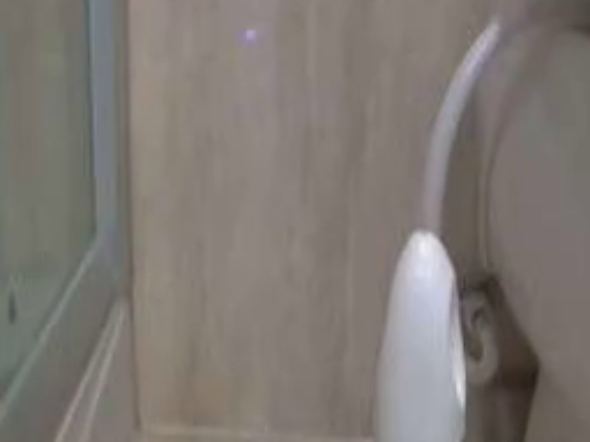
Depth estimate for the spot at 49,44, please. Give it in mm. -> 645 millimetres.
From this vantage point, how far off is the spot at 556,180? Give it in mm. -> 515 millimetres.
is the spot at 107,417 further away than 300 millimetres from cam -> Yes.
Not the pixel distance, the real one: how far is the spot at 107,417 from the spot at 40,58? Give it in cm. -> 24.2 centimetres.
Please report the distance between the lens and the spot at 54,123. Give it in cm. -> 65.6 centimetres.
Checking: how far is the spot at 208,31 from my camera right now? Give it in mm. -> 686 millimetres.
